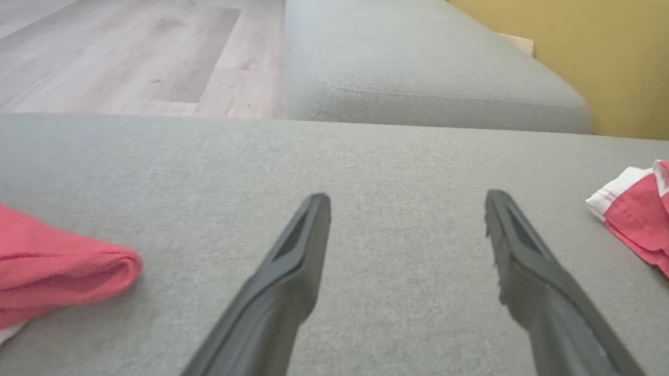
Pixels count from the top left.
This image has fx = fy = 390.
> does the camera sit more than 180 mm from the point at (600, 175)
Yes
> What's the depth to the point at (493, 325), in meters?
0.211 m
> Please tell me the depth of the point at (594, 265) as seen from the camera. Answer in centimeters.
24.9 cm
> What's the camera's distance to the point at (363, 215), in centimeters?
27.9 cm
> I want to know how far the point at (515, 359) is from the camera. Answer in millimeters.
195 mm
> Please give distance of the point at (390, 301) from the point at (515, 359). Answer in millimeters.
73 mm
